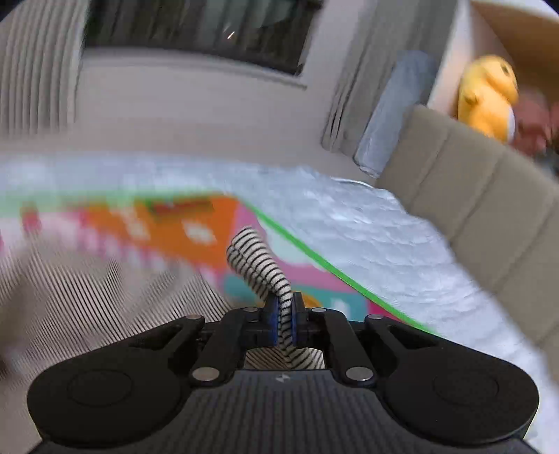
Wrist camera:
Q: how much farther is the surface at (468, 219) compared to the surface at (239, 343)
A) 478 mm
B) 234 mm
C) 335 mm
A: A
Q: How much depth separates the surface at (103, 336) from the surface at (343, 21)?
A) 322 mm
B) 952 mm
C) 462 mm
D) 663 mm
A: B
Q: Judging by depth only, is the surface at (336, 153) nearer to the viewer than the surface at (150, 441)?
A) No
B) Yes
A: A
